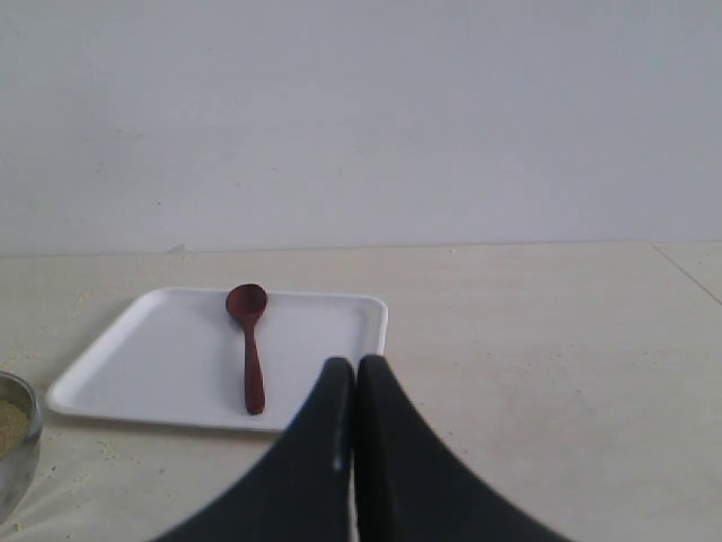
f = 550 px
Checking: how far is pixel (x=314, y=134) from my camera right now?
~64.0 centimetres
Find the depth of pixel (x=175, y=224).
~69.1 centimetres
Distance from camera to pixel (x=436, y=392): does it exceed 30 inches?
no
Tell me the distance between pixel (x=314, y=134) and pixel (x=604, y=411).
~40.8 centimetres
